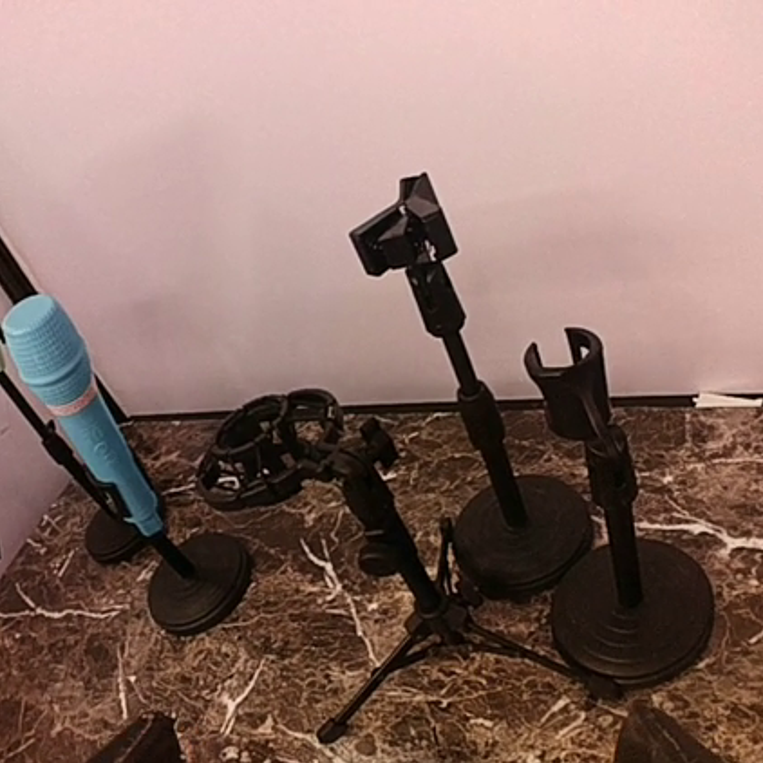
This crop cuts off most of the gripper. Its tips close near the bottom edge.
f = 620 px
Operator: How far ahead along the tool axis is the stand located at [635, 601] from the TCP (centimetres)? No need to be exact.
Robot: 22 centimetres
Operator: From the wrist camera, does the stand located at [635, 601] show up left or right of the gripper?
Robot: Right
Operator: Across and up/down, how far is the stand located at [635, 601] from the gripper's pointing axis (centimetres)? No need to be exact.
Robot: Right: 15 centimetres; down: 17 centimetres
